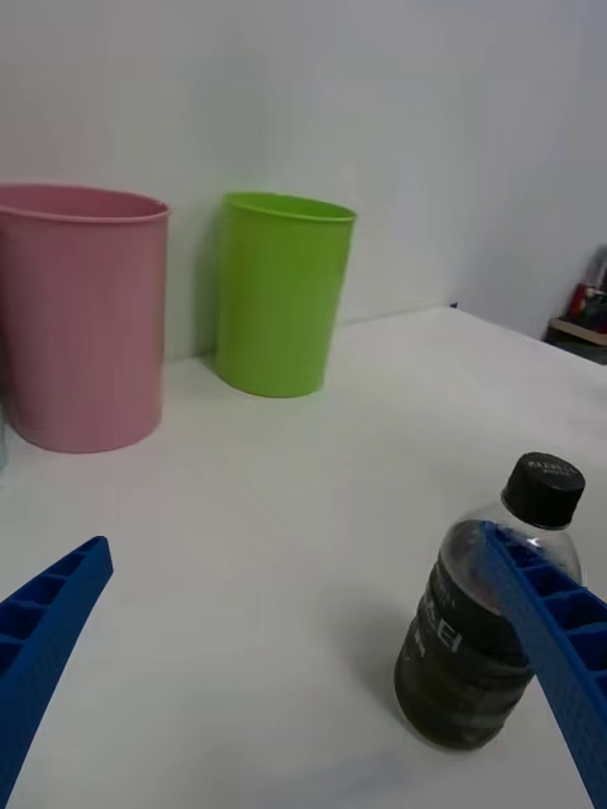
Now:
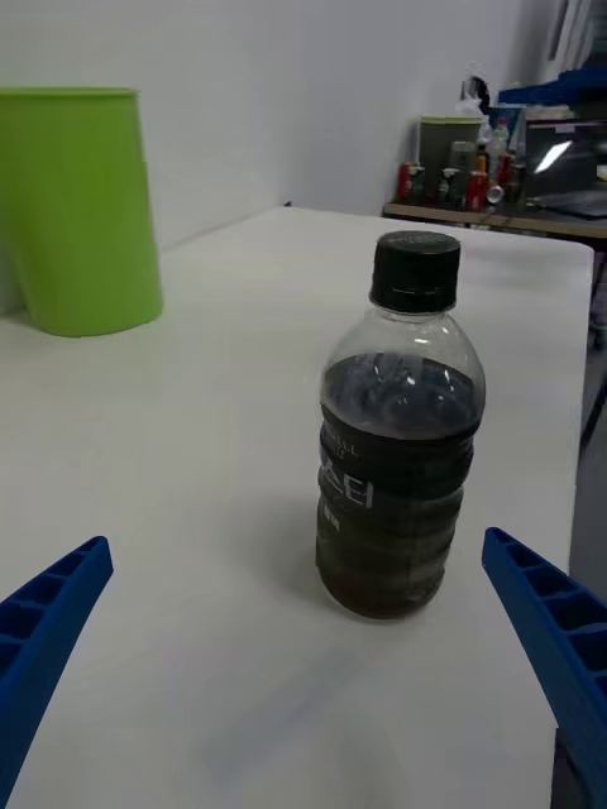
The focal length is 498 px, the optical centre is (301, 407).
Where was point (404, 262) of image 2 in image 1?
[534, 486]
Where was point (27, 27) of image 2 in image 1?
[288, 153]
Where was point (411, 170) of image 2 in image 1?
[589, 292]
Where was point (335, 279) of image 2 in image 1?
[480, 399]
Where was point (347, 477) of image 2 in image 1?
[443, 621]
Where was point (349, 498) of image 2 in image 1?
[439, 637]
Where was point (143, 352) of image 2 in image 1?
[297, 423]
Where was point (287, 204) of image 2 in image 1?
[453, 305]
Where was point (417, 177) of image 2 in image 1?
[594, 301]
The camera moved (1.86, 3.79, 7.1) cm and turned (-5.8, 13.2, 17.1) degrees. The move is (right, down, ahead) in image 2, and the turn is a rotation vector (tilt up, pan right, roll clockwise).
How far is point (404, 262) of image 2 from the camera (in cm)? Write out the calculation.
Same point in image 1: (534, 486)
Lens distortion: small
With the camera's turn undone = (534, 486) rotated by (5.8, -13.2, -17.1) degrees = (411, 382)
Disparity in y = 382 - 262 = 120 px
Pixels from centre = 382 - 407 = -25 px
Depth = (focal length * move down - pixels from centre * move ahead) / disparity = (498 * 3.79 - (-25) * 7.1) / 120 = (1887.42 - (-177.5)) / 120 = 2064.92 / 120 = 17.2 cm
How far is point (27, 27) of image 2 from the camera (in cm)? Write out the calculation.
Same point in image 1: (288, 153)
Lens distortion: small
With the camera's turn undone = (288, 153) rotated by (5.8, -13.2, -17.1) degrees = (75, 106)
Disparity in y = 106 - 27 = 79 px
Pixels from centre = 106 - 407 = -301 px
Depth = (focal length * move down - pixels from centre * move ahead) / disparity = (498 * 3.79 - (-301) * 7.1) / 79 = (1887.42 - (-2137.1)) / 79 = 4024.52 / 79 = 50.9 cm
